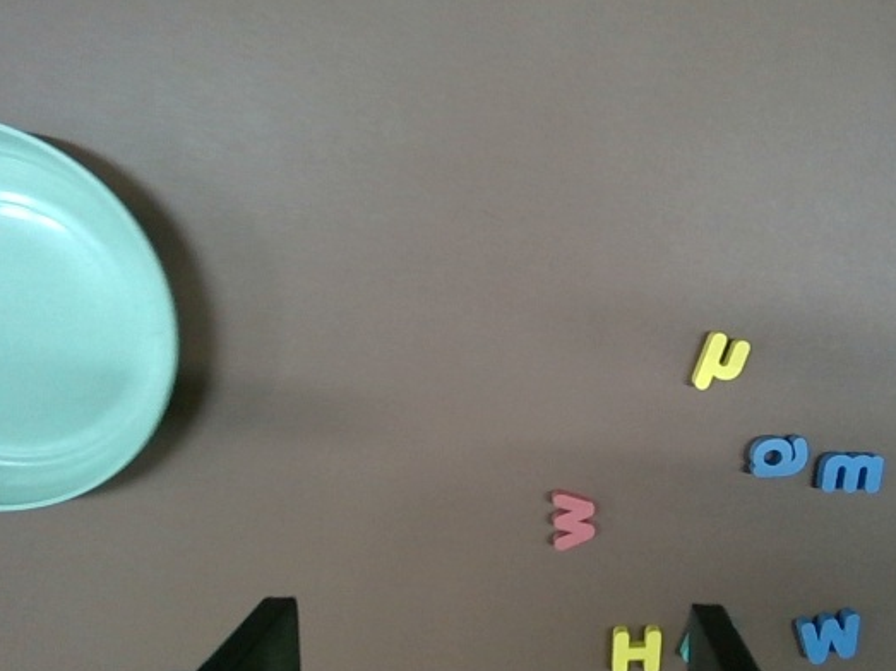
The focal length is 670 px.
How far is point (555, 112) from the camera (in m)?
0.347
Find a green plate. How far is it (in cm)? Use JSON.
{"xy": [79, 320], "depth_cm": 34.7}
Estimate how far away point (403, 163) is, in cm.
34.7
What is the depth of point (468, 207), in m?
0.354
